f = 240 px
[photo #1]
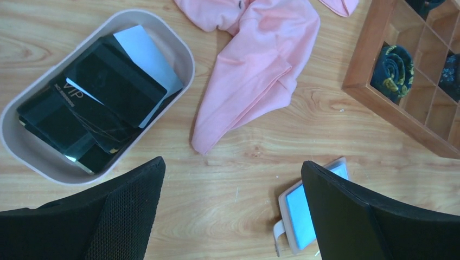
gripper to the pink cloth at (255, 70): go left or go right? right
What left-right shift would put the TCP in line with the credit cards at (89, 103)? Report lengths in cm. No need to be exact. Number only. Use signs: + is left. 15
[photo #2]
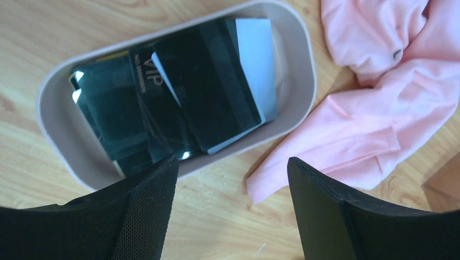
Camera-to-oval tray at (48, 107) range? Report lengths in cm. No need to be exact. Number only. 14
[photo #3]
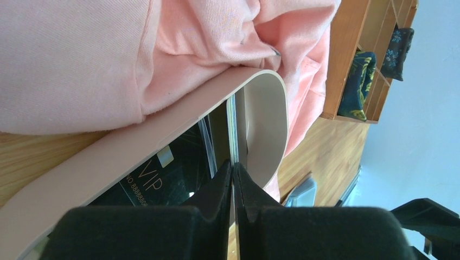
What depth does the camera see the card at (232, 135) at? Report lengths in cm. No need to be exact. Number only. 17
